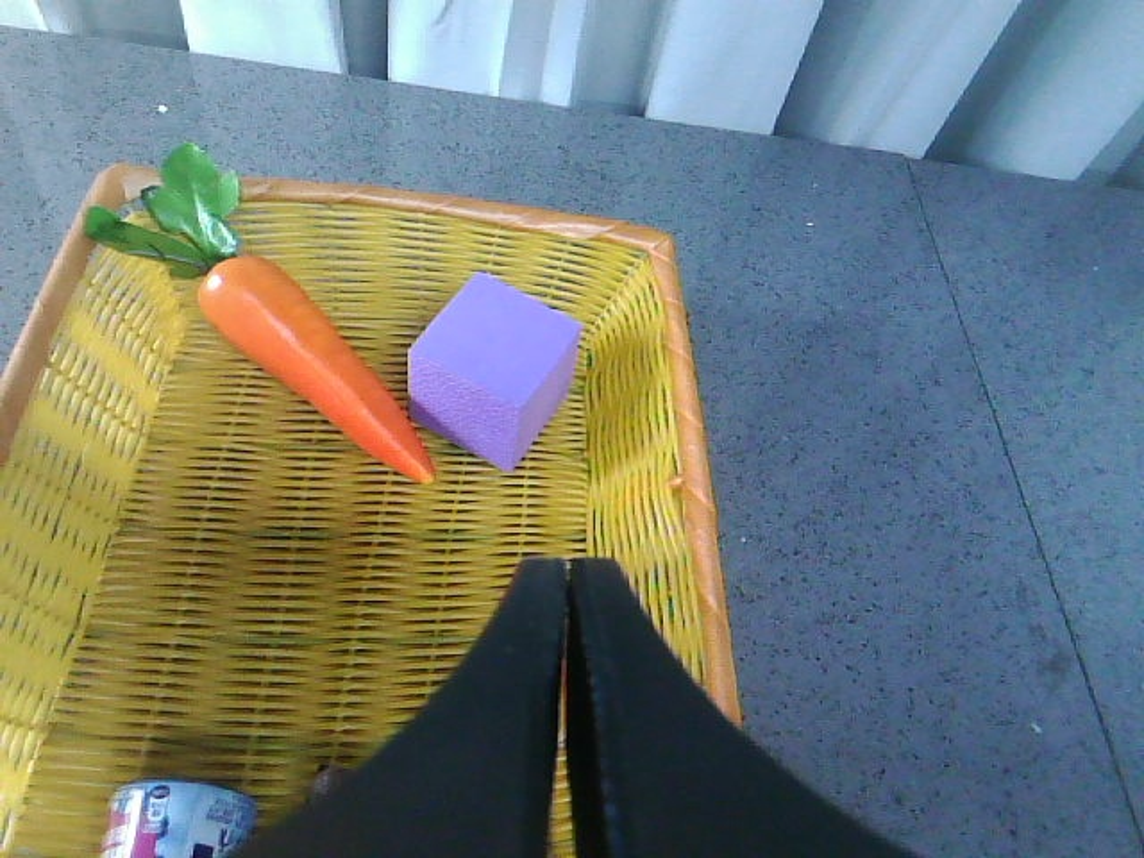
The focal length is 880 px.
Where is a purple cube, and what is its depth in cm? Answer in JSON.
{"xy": [494, 358], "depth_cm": 39.8}
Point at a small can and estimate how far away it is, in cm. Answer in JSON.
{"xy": [156, 817], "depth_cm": 28.7}
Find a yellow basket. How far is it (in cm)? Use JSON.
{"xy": [236, 599], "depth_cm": 37.8}
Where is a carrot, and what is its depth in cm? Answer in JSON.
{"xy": [256, 304], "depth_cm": 40.2}
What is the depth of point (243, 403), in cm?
42.9
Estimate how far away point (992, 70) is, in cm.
62.2
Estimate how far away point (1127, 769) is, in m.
0.418
